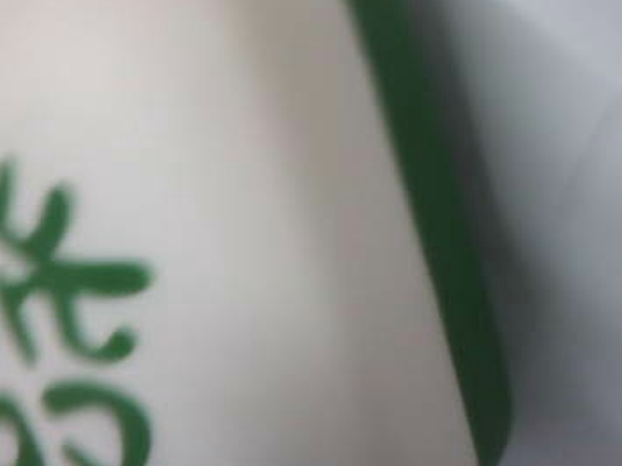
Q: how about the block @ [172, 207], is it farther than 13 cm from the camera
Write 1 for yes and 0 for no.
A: 0
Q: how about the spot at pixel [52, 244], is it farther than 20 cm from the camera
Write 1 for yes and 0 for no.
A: 0
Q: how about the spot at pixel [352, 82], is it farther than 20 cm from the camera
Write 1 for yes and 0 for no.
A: 0
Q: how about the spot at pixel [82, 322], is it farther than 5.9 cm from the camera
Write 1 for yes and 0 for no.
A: 1
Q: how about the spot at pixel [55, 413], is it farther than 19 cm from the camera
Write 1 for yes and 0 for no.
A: 0
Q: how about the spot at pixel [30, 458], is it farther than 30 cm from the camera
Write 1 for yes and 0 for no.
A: 0
